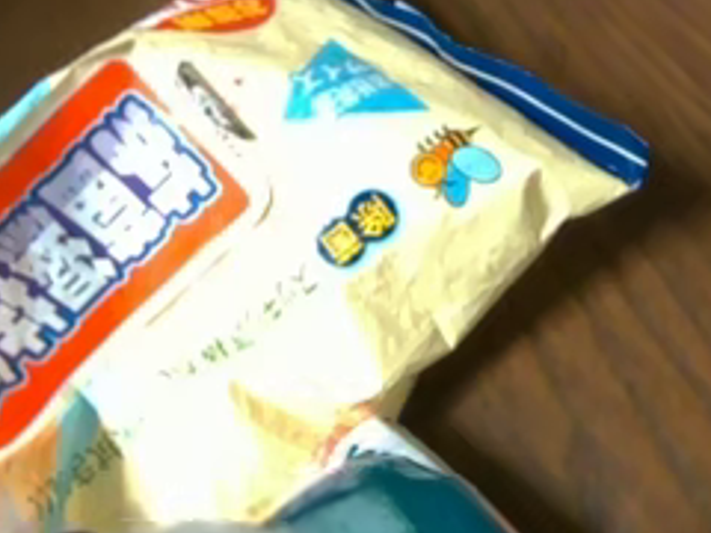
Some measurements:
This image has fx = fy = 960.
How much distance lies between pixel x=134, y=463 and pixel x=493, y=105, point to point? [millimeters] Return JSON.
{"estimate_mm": 111}
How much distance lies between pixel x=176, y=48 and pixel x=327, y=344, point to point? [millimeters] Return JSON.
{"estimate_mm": 72}
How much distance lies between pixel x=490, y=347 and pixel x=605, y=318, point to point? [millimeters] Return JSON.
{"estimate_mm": 30}
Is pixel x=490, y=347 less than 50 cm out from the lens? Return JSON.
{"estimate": true}
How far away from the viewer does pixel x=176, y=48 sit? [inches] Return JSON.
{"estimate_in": 8.7}
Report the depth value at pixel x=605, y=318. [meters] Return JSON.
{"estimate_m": 0.231}
